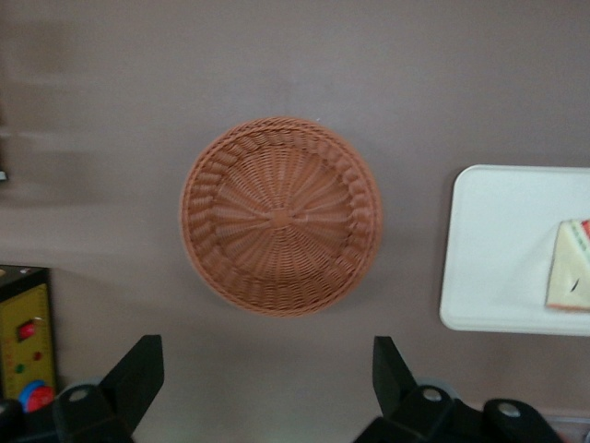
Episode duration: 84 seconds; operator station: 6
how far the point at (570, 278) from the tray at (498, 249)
Somewhere around 10.2 cm.
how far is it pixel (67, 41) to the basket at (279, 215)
Roughly 41.0 cm in a straight line.
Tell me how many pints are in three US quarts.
There are six US pints in three US quarts.
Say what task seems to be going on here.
The gripper may be about to move an item between the tray and the basket.
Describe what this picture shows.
A round reddish-brown basket sits on a grey surface above two black gripper fingers, with a white tray holding a pale wedge-shaped item on the right and a yellow and black box with a red button on the left.
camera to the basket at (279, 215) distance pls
It's roughly 55.4 cm from the lens.
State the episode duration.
84 seconds
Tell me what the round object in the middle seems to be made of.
It seems to be made of woven wicker or a wicker-like material.
